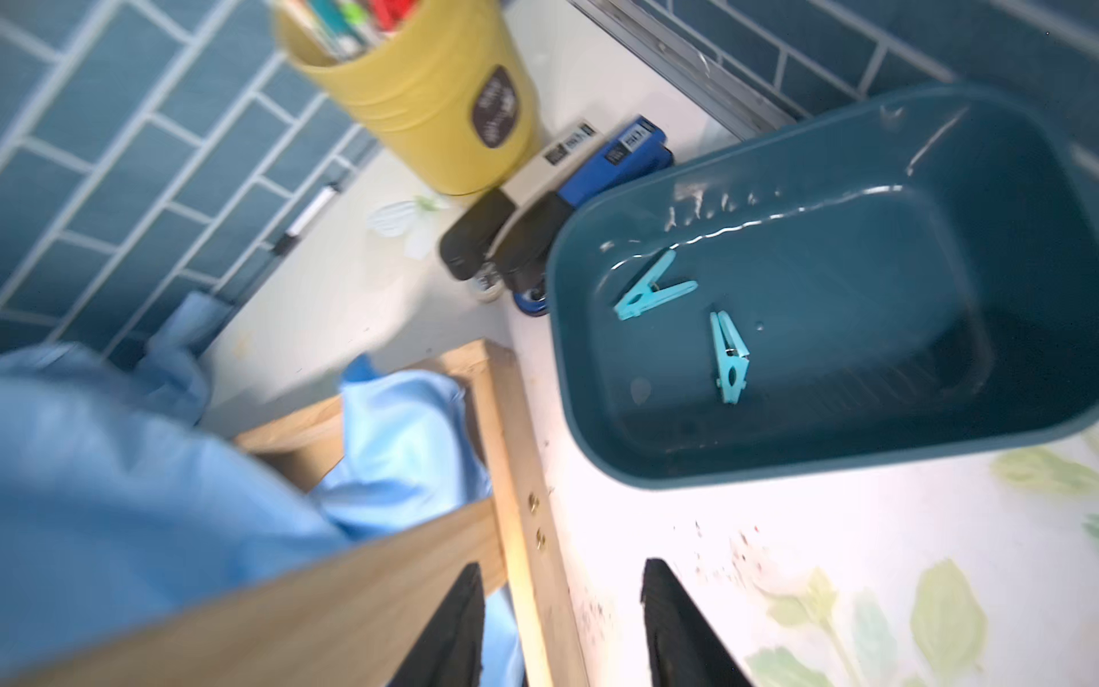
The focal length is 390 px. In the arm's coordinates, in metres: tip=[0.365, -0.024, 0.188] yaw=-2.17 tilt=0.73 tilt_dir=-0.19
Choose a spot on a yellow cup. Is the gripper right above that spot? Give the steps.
Yellow cup: at (441, 94)
Spot straight below the gripper: (646, 487)
Offset right in the picture ≈ -0.092 m
Offset up in the picture ≈ 0.209 m
Picture right, in the arm's axes = (cos(yaw), sin(yaw)) = (cos(-2.17), sin(-2.17)) = (-0.564, -0.826)
Picture up, in the arm's axes = (-sin(yaw), cos(yaw)) = (0.826, -0.564)
Move = offset right × picture right + offset up × picture up = -0.092 × (-0.564, -0.826) + 0.209 × (0.826, -0.564) = (0.225, -0.042) m
Goal = tip + move = (0.365, -0.024) + (0.225, -0.042) = (0.590, -0.066) m
Distance to move = √(0.225² + (-0.042)²) = 0.229 m
Lined up (within 0.02 m)? 0.229 ≥ 0.02, so no
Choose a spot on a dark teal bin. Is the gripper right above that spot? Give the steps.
Dark teal bin: at (887, 237)
Spot straight below the gripper: (646, 487)
Offset right in the picture ≈ 0.155 m
Offset up in the picture ≈ 0.149 m
Picture right, in the arm's axes = (cos(yaw), sin(yaw)) = (cos(-2.17), sin(-2.17)) = (-0.564, -0.826)
Picture up, in the arm's axes = (-sin(yaw), cos(yaw)) = (0.826, -0.564)
Move = offset right × picture right + offset up × picture up = 0.155 × (-0.564, -0.826) + 0.149 × (0.826, -0.564) = (0.036, -0.212) m
Goal = tip + move = (0.365, -0.024) + (0.036, -0.212) = (0.401, -0.236) m
Distance to move = √(0.036² + (-0.212)²) = 0.215 m
Lined up (within 0.02 m)? 0.215 ≥ 0.02, so no
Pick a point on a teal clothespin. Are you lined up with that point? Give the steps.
Teal clothespin: at (730, 349)
Spot straight below the gripper: (646, 487)
Offset right in the picture ≈ 0.059 m
Offset up in the picture ≈ 0.086 m
Picture right, in the arm's axes = (cos(yaw), sin(yaw)) = (cos(-2.17), sin(-2.17)) = (-0.564, -0.826)
Picture up, in the arm's axes = (-sin(yaw), cos(yaw)) = (0.826, -0.564)
Move = offset right × picture right + offset up × picture up = 0.059 × (-0.564, -0.826) + 0.086 × (0.826, -0.564) = (0.038, -0.097) m
Goal = tip + move = (0.365, -0.024) + (0.038, -0.097) = (0.403, -0.121) m
Distance to move = √(0.038² + (-0.097)²) = 0.104 m
Lined up (within 0.02 m)? 0.104 ≥ 0.02, so no
